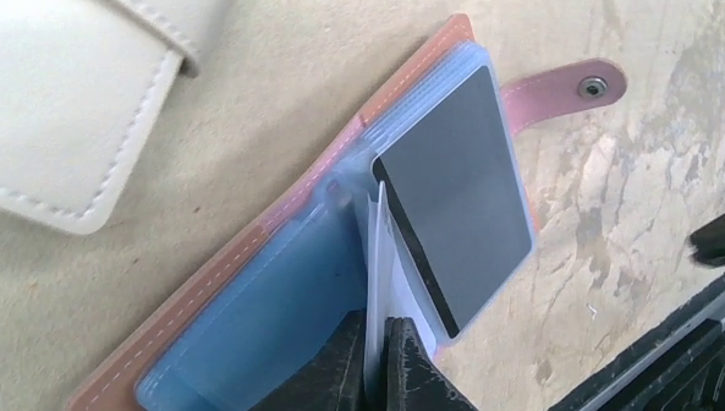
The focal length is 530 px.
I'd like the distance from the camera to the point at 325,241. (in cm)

14.5cm

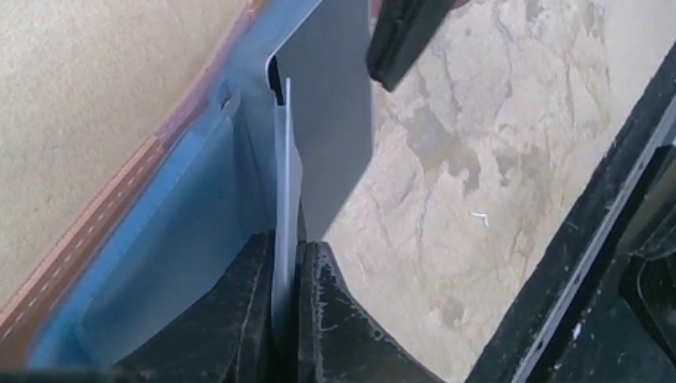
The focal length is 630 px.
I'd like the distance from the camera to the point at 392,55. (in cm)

13.3cm

